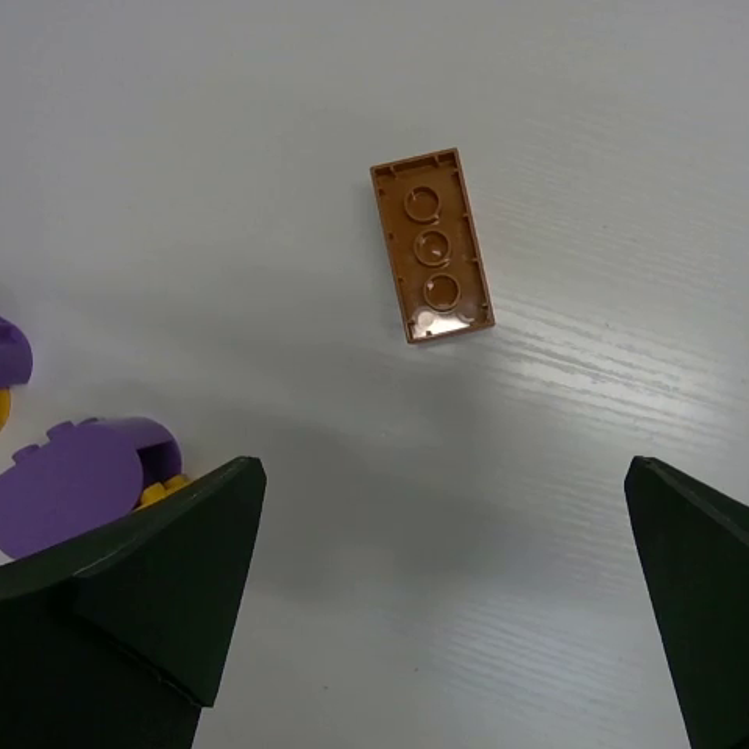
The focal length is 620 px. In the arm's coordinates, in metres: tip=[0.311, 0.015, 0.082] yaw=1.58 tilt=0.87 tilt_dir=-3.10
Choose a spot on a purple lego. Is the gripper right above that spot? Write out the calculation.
Purple lego: pixel (70, 484)
Where the gripper would land: (456, 439)
Offset right in the picture ≈ -0.137 m
Offset up in the picture ≈ -0.013 m
Picture right, in the arm's axes = (cos(yaw), sin(yaw)) = (cos(1.58), sin(1.58)) = (-0.009, 1.000)
Picture up, in the arm's axes = (-sin(yaw), cos(yaw)) = (-1.000, -0.009)
Move = offset right · picture right + offset up · picture up = -0.137 · (-0.009, 1.000) + (-0.013) · (-1.000, -0.009) = (0.014, -0.137) m
Goal = tip + move = (0.311, 0.015) + (0.014, -0.137) = (0.325, -0.122) m
Length of the move = √(0.014² + (-0.137)²) = 0.138 m
Lined up (within 0.02 m)? 0.138 ≥ 0.02, so no
